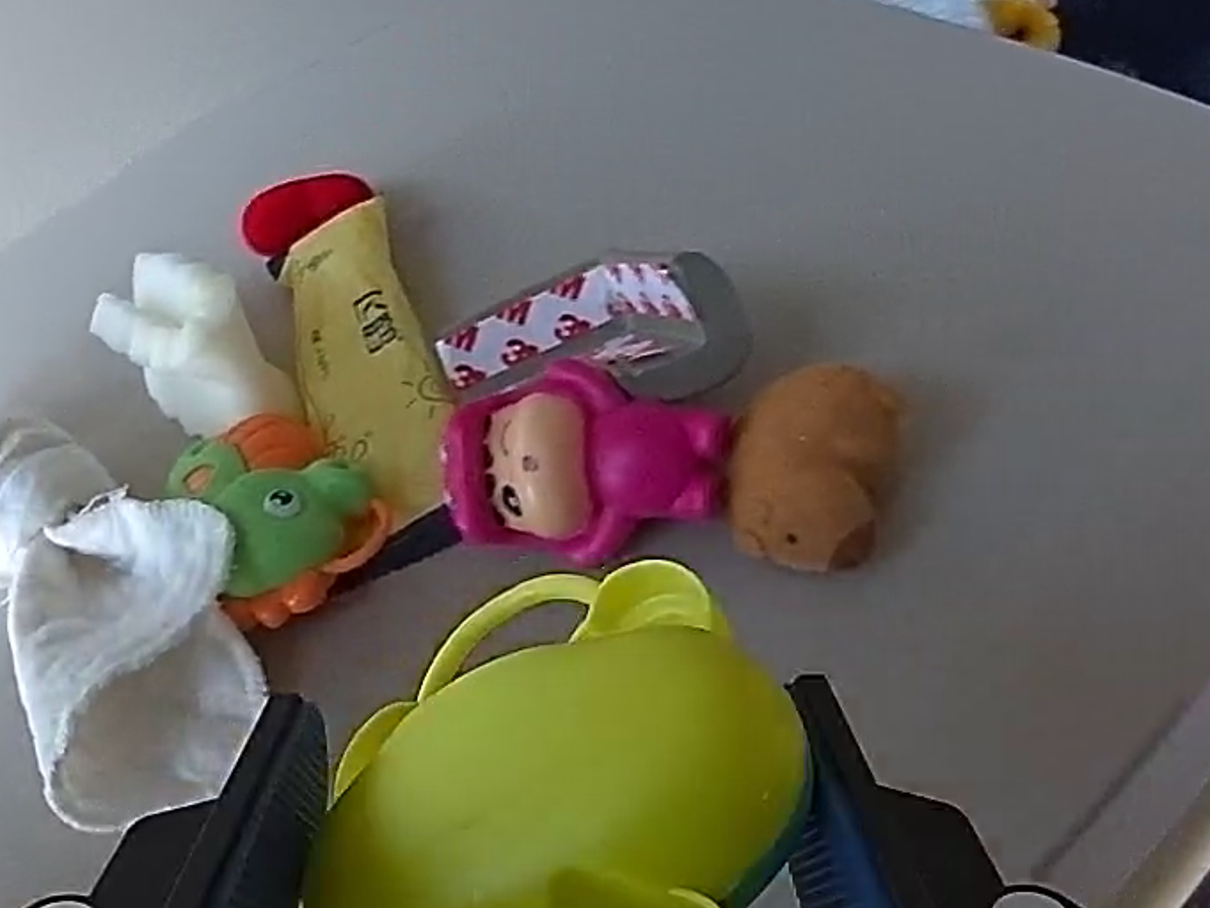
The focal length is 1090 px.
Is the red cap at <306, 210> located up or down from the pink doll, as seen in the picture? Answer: up
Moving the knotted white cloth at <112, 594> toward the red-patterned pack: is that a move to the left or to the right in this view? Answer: right
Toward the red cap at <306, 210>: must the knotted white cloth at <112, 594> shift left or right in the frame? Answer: right
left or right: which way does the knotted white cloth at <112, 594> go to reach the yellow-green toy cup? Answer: right
